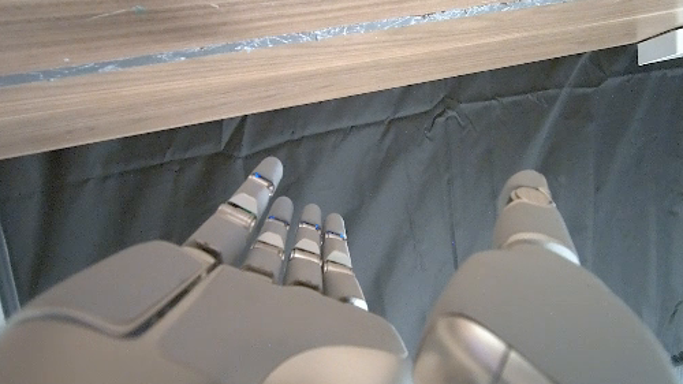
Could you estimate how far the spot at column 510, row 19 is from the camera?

approximately 13.7 inches

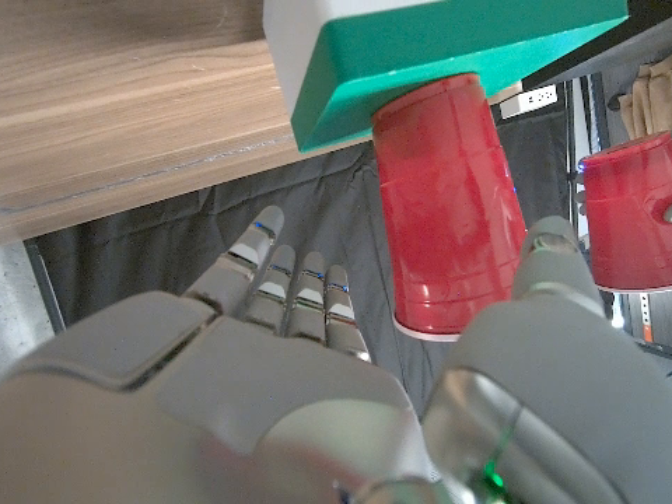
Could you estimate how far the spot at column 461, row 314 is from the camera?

approximately 6.4 inches

